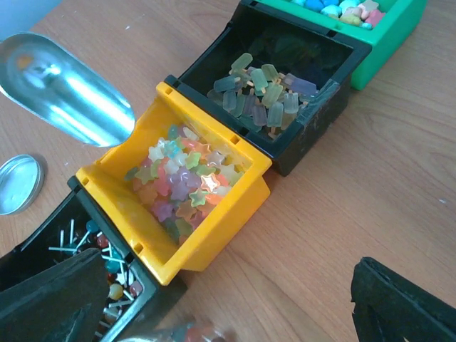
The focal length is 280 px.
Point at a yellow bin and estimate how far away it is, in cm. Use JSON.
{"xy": [102, 178], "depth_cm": 27.4}
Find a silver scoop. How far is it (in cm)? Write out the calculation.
Location: (43, 78)
Edges: (45, 120), (82, 62)
Apparent span = sqrt((82 - 45)^2 + (120 - 62)^2) = 69 px
Physical span: about 5.8 cm
Distance from the camera = focal length * physical span / apparent span = 280 * 5.8 / 69 = 23.5 cm
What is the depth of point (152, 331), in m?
0.254
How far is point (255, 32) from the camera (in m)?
0.304
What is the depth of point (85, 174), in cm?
25.5
